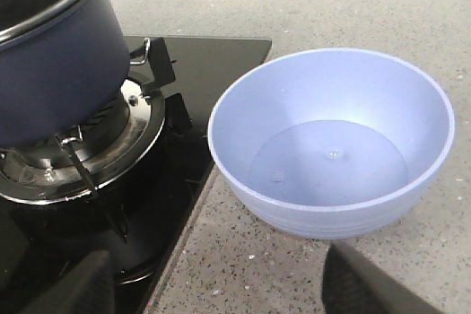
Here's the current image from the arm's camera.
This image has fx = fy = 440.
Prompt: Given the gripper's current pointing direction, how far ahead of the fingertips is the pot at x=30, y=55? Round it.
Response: 0.19 metres

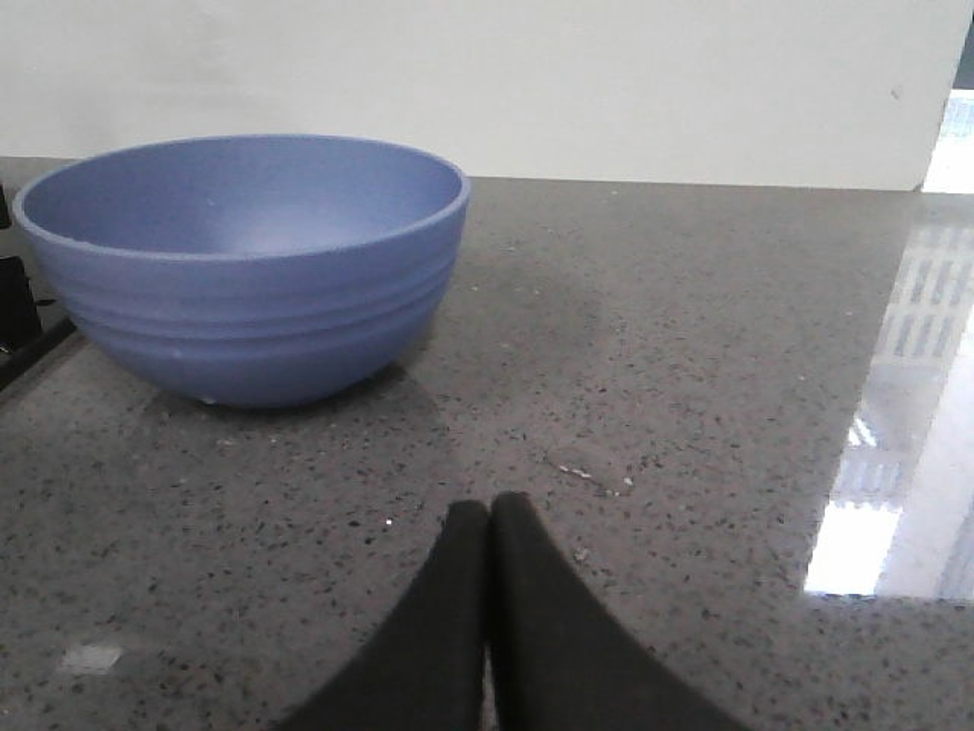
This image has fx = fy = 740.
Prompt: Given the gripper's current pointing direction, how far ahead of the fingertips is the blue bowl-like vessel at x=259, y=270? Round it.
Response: 0.10 metres

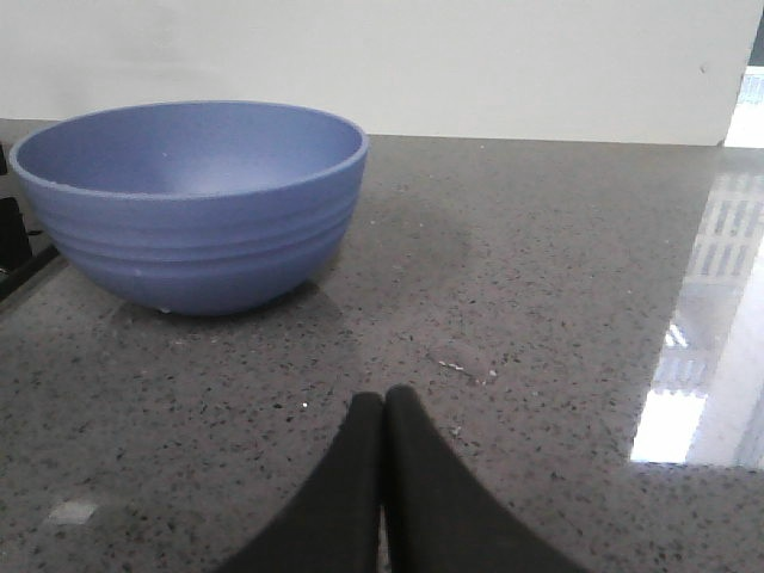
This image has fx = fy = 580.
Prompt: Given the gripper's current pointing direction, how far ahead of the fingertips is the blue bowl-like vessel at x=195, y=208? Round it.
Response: 0.10 metres

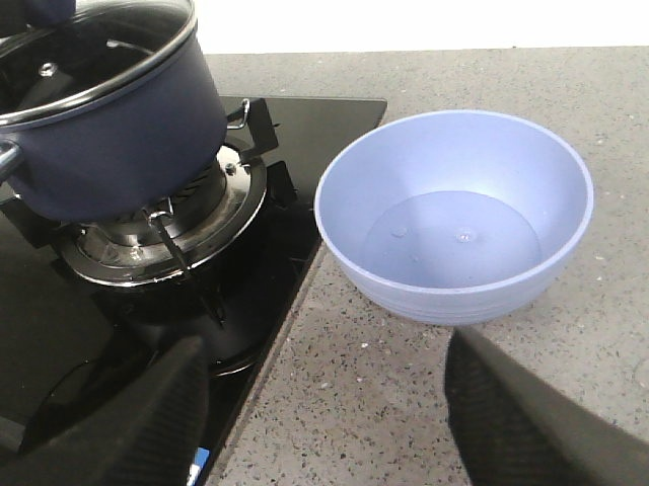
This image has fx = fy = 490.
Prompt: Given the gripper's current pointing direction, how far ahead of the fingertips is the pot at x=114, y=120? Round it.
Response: 0.19 metres

